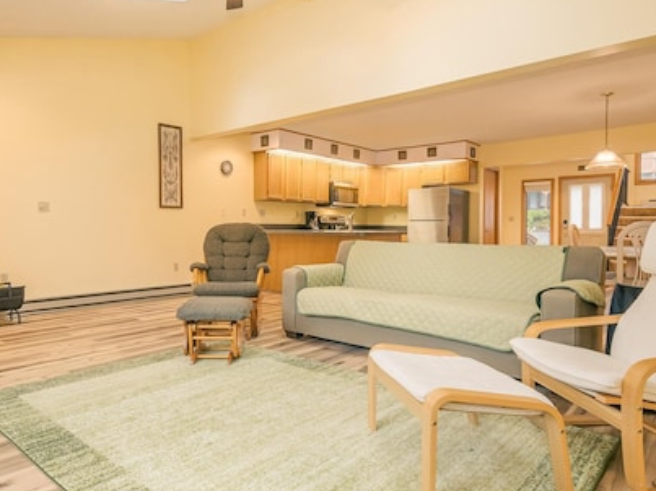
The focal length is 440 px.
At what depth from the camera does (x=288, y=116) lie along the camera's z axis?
4.69 m

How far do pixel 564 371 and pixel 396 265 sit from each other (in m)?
2.02

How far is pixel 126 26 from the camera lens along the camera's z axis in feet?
15.5

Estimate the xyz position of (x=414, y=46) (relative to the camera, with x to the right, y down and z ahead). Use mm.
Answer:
(702, -1655, 3614)

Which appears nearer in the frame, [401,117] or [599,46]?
[599,46]

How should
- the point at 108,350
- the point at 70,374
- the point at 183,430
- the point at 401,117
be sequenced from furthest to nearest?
the point at 401,117 > the point at 108,350 > the point at 70,374 > the point at 183,430

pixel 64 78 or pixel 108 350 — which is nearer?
pixel 108 350

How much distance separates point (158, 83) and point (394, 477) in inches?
215

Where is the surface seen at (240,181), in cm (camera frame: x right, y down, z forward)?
(-138, -101, 673)

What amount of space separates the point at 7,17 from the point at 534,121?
6363mm

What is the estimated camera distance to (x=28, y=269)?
4.70 m

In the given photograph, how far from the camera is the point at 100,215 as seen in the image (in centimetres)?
520

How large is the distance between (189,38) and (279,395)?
4982mm

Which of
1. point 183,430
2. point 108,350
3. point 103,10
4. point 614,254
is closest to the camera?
point 183,430

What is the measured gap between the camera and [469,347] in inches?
115

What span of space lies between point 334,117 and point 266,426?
450 cm

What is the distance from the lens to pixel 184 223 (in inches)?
237

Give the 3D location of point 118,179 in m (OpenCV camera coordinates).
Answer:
(-2.63, -0.83, 5.34)

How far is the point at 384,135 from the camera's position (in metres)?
7.26

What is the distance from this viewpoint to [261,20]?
4.83 metres

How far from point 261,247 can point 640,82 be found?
4.13 m

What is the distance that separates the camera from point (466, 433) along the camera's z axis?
2.13m
